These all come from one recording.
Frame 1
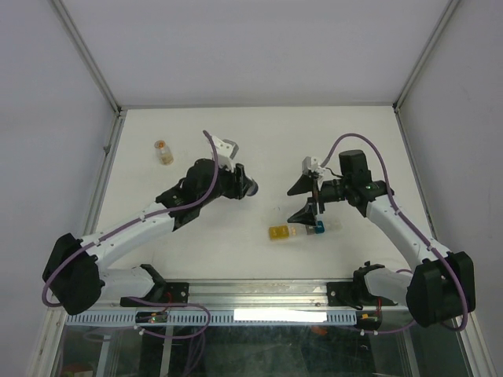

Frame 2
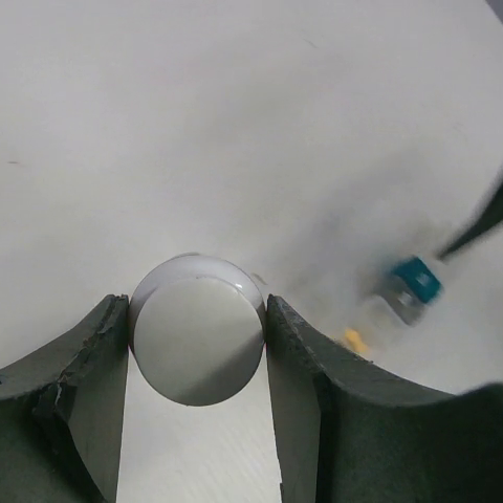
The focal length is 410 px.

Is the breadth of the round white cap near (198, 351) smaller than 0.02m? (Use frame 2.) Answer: no
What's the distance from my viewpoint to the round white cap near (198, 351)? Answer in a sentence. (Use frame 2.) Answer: I'd estimate 0.123m.
